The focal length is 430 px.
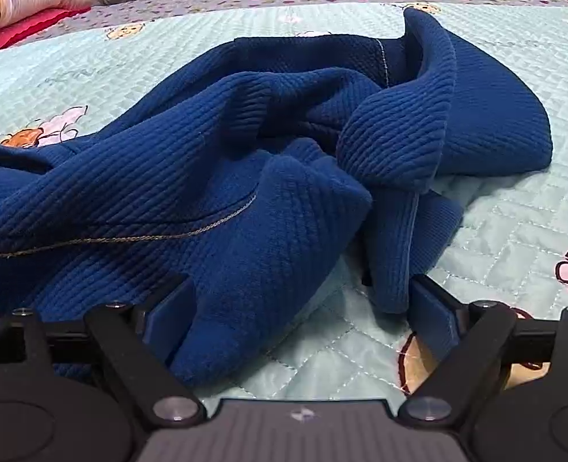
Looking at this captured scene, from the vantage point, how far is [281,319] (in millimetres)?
120

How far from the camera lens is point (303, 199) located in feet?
0.362

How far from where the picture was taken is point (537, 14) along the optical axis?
2.176 ft

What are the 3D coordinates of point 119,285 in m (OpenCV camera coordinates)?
(-0.051, 0.018, 0.127)

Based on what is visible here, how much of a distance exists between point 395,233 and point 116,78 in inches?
16.83

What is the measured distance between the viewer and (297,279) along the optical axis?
0.116m

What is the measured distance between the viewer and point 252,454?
55 mm

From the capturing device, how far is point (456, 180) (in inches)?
7.97

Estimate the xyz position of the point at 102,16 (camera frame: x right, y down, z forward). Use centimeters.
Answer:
(-56.1, -62.8, 110.1)

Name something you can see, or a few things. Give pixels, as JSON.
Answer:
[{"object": "dark blue knitted garment", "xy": [165, 173]}]

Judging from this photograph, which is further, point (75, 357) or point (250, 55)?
point (250, 55)

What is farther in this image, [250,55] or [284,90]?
[250,55]

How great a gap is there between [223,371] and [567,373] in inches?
3.26

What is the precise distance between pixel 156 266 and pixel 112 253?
0.048ft

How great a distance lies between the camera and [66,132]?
0.324m

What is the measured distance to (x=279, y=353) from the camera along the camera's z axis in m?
0.126

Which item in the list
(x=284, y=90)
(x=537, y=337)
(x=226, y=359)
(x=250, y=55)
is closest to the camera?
(x=537, y=337)

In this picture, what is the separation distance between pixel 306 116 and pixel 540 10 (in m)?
0.872
